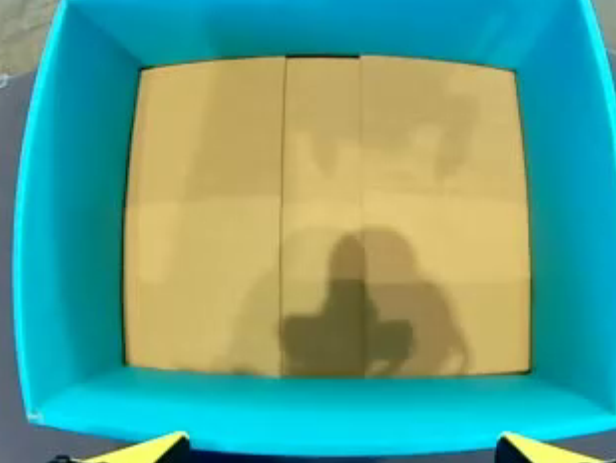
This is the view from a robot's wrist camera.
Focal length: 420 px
Checking: how far is pixel 46,246 from my camera right now? -> ~246 millimeters.
distance from pixel 365,174 to pixel 383,56? -> ~113 millimeters.
Work out how far pixel 104,224 is from the camera's viewpoint. -> ~326 millimeters.
Camera distance of pixel 365,174? -> ~342 millimeters.
From the camera, how far is pixel 309,24? -> ~314 millimeters.
